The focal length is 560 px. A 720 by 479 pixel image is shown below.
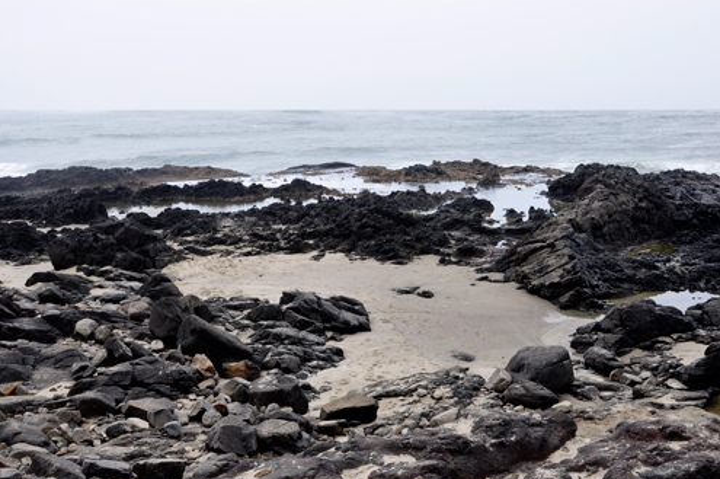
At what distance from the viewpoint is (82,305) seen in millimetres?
10069

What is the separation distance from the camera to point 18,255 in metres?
16.3

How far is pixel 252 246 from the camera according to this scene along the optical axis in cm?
1808

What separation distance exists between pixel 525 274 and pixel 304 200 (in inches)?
684

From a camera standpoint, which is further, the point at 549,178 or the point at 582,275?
the point at 549,178

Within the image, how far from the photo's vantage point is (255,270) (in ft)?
50.7

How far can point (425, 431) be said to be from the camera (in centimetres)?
538

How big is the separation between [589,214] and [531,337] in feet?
27.0

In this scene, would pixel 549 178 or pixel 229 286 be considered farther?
pixel 549 178

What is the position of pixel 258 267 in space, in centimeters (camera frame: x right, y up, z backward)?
(-283, -77, -1576)

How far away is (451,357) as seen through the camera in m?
9.29

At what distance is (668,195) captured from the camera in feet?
69.2

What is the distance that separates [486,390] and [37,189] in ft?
115

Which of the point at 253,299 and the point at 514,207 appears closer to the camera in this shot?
the point at 253,299

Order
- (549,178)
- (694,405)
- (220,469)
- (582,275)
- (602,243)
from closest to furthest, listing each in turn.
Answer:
(220,469) < (694,405) < (582,275) < (602,243) < (549,178)

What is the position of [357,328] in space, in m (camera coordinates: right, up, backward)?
(-0.05, -1.63, -10.40)

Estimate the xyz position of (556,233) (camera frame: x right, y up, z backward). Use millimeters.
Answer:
(5257, 157, -15041)

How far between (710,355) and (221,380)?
6.43m

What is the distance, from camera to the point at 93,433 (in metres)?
5.46

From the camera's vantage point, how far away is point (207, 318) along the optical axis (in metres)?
9.73

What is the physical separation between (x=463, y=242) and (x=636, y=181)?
6.64 meters

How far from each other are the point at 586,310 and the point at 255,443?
9000mm

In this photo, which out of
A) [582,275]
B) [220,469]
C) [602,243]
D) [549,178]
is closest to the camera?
[220,469]
